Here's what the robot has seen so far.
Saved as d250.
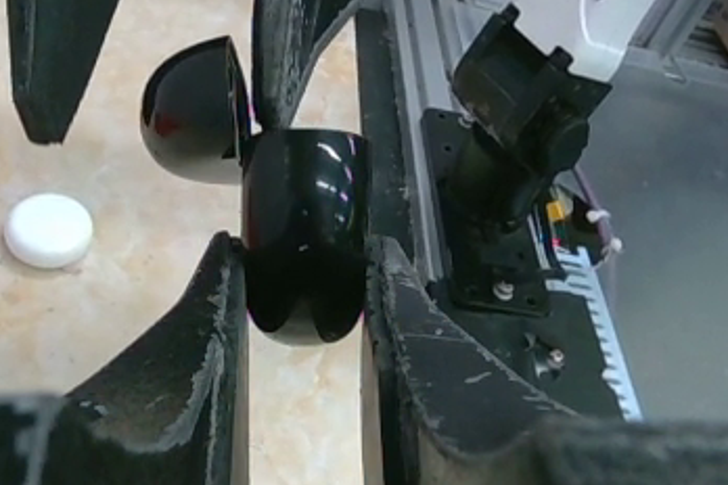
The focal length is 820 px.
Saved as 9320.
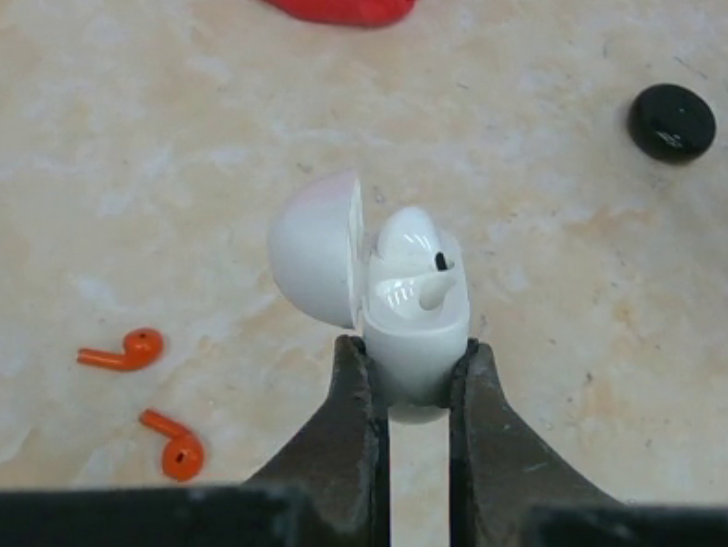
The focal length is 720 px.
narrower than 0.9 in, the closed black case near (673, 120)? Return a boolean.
False

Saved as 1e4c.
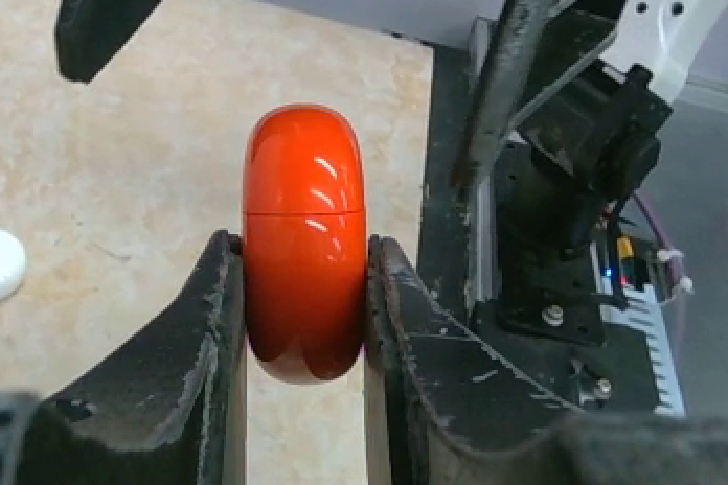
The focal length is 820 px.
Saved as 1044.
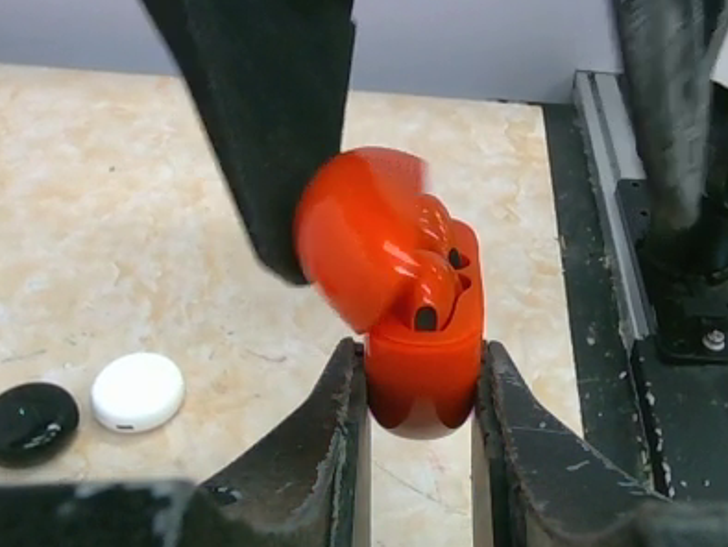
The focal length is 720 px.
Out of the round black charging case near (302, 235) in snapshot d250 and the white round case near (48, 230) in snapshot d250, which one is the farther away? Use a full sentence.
Of the round black charging case near (302, 235) in snapshot d250 and the white round case near (48, 230) in snapshot d250, the one sitting further away is the white round case.

